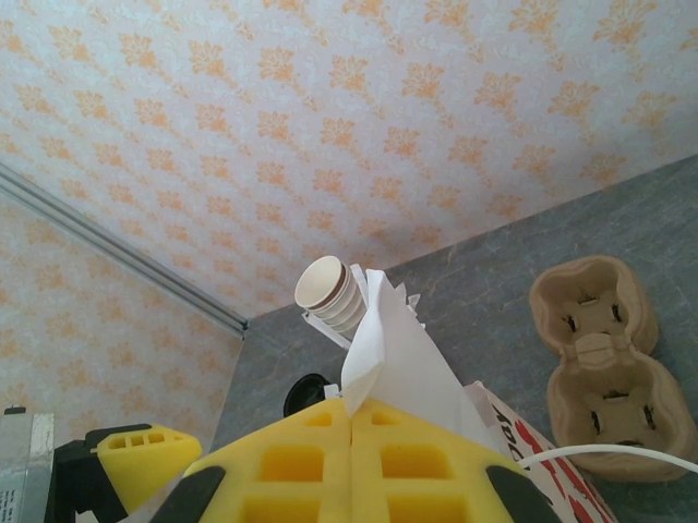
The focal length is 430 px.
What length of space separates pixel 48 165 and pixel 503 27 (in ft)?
2.536

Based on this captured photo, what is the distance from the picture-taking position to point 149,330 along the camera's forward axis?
91.6cm

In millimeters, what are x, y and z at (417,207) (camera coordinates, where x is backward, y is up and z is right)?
(-708, 84, 106)

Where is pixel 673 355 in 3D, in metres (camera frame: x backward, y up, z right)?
(-0.446, -0.103, 0.338)

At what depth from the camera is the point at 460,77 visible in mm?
529

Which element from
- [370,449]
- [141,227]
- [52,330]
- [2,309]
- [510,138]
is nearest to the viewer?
[370,449]

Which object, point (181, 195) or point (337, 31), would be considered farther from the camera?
point (181, 195)

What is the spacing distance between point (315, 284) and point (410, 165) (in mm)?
229

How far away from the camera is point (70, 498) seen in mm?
255

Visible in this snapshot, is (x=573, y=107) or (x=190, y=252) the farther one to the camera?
(x=190, y=252)

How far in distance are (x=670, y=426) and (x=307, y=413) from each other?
388mm

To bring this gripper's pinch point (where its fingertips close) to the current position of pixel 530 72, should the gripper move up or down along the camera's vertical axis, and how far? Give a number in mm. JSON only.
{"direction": "up", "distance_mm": 259}

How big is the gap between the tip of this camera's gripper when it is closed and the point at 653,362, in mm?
390

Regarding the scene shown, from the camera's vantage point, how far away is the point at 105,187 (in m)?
0.781

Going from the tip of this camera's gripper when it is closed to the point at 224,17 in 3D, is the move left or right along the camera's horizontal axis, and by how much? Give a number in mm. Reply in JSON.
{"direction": "left", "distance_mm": 157}

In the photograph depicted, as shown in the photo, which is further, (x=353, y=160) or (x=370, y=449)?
(x=353, y=160)

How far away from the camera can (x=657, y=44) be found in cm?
46.8

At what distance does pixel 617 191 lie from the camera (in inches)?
23.62

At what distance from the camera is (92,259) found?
865 mm

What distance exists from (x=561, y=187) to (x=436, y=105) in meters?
0.234

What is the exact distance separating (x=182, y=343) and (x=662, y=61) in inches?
38.62

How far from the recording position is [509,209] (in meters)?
0.682

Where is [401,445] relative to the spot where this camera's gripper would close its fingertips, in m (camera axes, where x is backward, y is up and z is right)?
(0.023, 0.004, 0.008)

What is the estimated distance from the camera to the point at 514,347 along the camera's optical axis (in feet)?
1.857

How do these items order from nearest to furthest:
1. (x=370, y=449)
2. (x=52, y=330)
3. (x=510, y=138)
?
(x=370, y=449)
(x=510, y=138)
(x=52, y=330)

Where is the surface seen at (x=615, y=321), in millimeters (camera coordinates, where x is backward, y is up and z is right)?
(-448, -68, 278)

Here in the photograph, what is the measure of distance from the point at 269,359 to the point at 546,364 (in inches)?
22.33
